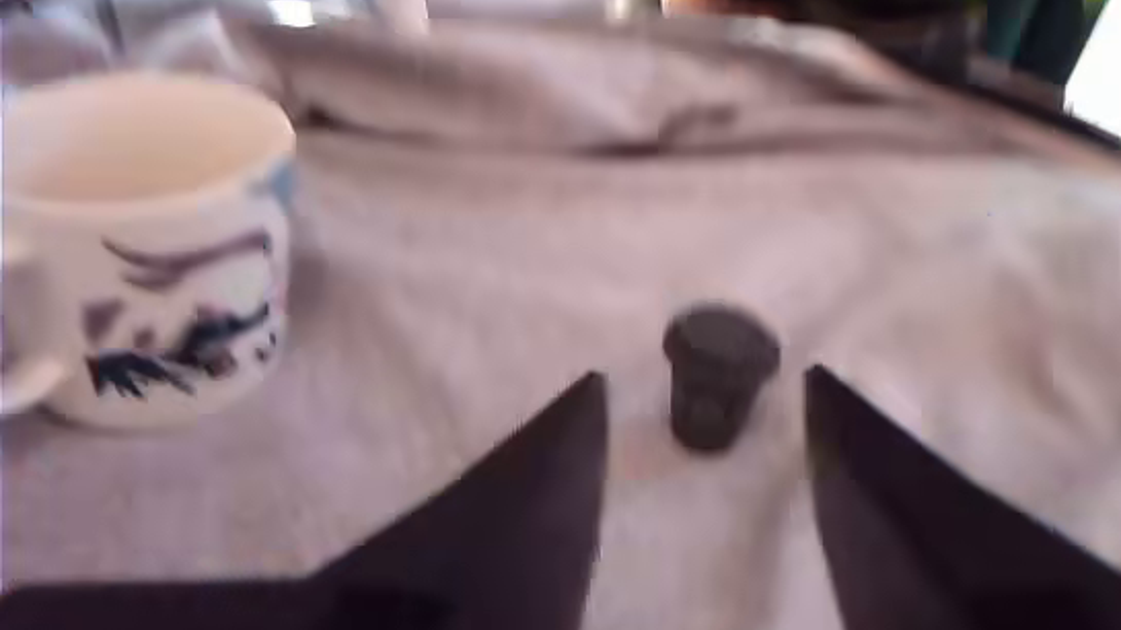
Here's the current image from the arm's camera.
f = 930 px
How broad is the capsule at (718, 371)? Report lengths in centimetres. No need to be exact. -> 3 centimetres.
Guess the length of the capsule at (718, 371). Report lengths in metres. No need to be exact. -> 0.04 metres.
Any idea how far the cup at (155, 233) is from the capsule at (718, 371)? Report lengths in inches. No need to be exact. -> 6 inches.
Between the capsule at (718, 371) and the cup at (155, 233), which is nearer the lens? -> The cup.
